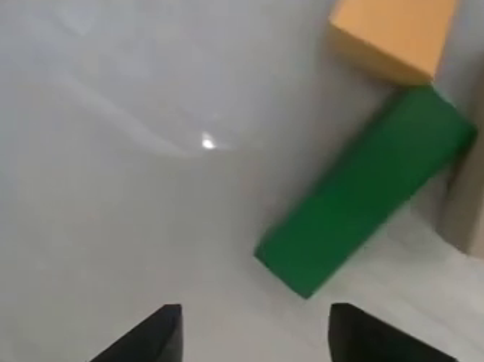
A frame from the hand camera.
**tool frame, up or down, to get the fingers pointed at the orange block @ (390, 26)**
In the end effector's frame, the vertical direction toward the orange block @ (390, 26) is up.

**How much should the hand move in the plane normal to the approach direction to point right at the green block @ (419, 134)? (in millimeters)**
To center the green block @ (419, 134) on the tool axis, the gripper moves 49 mm right and 39 mm up.

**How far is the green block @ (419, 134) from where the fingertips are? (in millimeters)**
Measured from the fingertips, the green block @ (419, 134) is 78 mm away.

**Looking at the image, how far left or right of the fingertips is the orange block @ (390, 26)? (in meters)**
The off-center distance of the orange block @ (390, 26) from the gripper centerline is 0.032 m right.

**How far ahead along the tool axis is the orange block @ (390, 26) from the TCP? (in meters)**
Along the tool axis, the orange block @ (390, 26) sits beyond the tool tip by 0.035 m.

